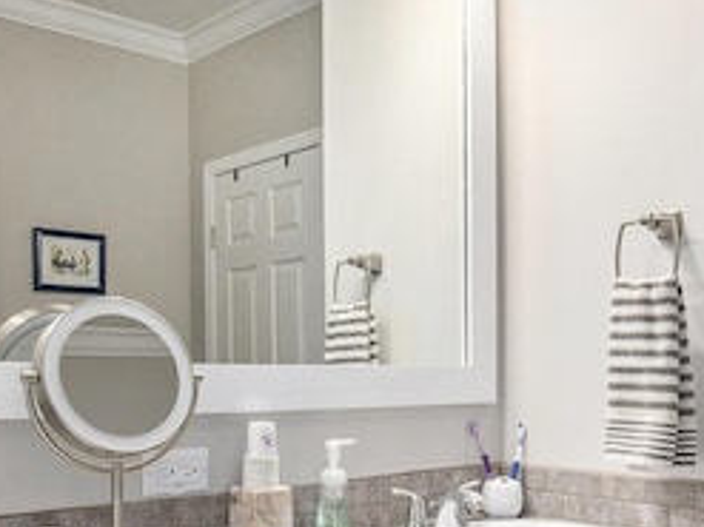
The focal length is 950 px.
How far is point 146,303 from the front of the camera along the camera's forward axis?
1542 mm

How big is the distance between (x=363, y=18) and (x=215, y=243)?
1.97 feet

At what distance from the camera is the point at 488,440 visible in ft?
6.58

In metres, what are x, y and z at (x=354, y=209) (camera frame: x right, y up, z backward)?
(0.01, 0.10, -1.89)

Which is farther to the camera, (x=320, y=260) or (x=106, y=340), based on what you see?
(x=320, y=260)

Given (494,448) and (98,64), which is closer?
(98,64)

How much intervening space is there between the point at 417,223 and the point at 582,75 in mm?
449

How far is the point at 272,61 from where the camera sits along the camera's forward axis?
1774 millimetres

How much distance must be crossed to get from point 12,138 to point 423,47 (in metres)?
0.91

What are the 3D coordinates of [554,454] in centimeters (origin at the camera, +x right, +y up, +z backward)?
(42, -40, -191)

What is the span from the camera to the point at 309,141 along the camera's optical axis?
181 centimetres

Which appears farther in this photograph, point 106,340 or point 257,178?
point 257,178

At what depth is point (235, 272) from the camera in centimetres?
165

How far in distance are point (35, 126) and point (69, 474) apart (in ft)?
1.67

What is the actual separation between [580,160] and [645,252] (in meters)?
0.26

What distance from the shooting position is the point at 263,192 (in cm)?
173

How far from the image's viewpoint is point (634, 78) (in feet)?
6.09

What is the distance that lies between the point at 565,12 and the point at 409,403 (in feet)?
2.85

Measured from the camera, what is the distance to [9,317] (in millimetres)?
1400

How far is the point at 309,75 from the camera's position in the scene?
1.83 metres

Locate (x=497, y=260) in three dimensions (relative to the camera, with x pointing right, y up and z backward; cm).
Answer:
(32, 0, -206)
